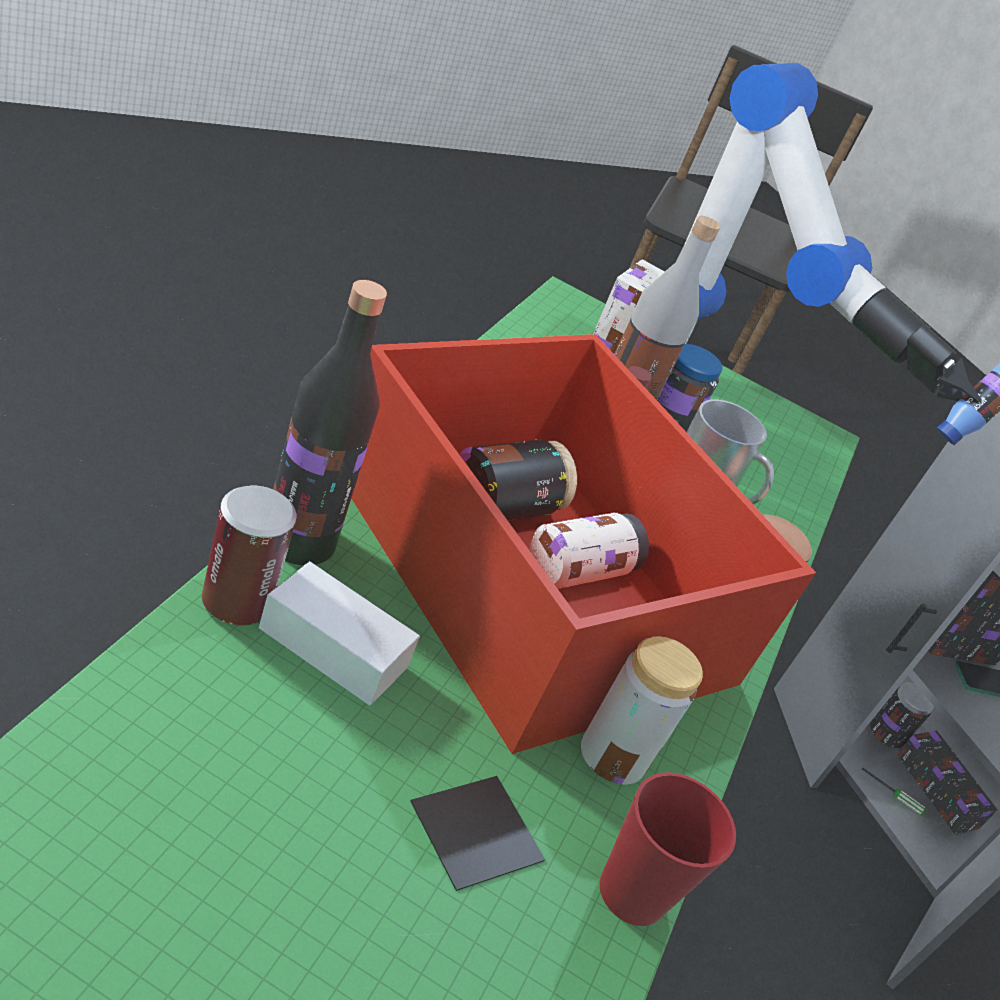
What's the camera depth reading for the box at pixel <338, 632> in inches?
Roughly 40.3 in.

How far is the bottle at pixel <331, 431> from where the picture was taken in inches?
About 40.8 in.

farther from camera: the cup at pixel <680, 830> or pixel <652, 441>?
Pixel <652, 441> is further.

Taking depth into account, what's the distance between pixel <822, 265> and pixel <339, 397> in inches?
I get 28.2 in.

Checking: how far is pixel <891, 889> from my camera right now in inches?
Looks like 84.4 in.

Need depth of pixel <838, 634> from the camera. (in inches)
The camera is 89.4 in from pixel <838, 634>.

